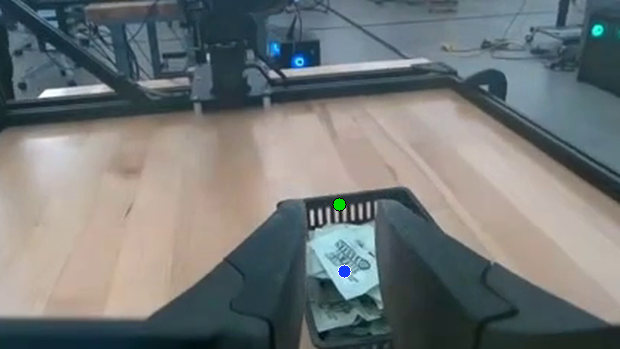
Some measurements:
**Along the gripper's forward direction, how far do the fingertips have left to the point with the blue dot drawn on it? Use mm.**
roughly 177 mm

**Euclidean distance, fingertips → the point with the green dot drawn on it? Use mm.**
roughly 293 mm

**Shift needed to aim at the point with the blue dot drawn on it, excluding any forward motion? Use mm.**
24 mm to the right and 135 mm down

